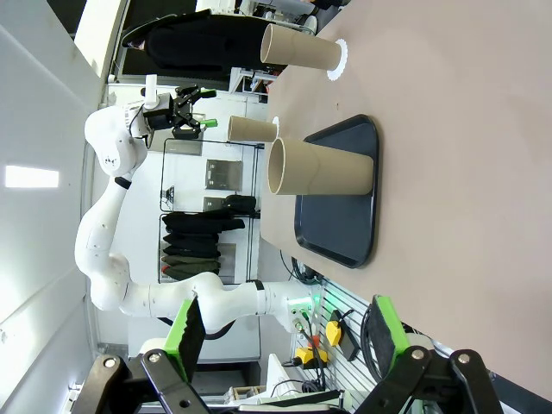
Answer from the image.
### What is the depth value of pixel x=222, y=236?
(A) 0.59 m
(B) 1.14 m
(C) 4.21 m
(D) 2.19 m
(C)

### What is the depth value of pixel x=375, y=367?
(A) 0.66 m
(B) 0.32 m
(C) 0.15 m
(A)

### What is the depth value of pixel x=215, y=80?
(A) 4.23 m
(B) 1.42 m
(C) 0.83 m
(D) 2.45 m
(A)

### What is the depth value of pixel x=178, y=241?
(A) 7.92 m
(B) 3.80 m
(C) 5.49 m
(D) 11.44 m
(B)

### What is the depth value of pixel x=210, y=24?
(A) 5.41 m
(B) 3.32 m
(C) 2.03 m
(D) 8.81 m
(C)

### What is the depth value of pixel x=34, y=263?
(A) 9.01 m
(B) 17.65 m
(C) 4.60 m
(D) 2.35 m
(D)

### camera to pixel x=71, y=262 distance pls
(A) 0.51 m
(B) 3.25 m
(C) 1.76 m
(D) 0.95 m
(B)

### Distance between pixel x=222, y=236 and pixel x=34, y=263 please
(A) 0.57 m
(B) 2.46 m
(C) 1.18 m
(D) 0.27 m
(B)

